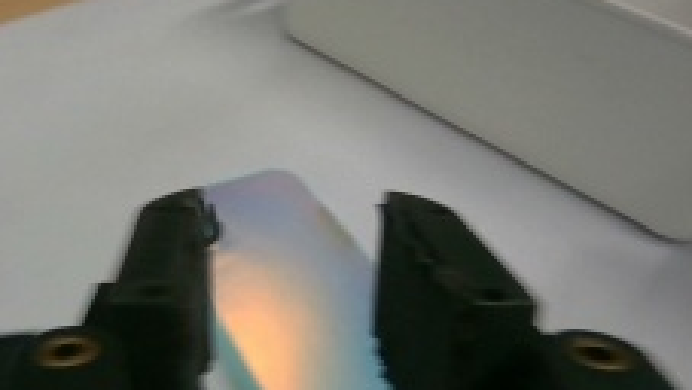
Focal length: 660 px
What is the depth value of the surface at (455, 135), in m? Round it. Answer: Along the camera's viewing axis, the surface at (455, 135) is 0.38 metres out.
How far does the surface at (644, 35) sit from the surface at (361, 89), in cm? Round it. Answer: The surface at (644, 35) lies at a distance from the surface at (361, 89) of about 15 centimetres.
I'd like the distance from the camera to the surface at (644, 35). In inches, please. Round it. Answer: The estimated depth of the surface at (644, 35) from the camera is 12 inches.
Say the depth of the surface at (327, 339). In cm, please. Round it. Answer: The range from the camera to the surface at (327, 339) is 25 centimetres.
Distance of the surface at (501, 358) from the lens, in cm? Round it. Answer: The surface at (501, 358) lies at roughly 8 centimetres from the camera.
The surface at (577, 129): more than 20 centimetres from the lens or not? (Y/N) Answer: Y.
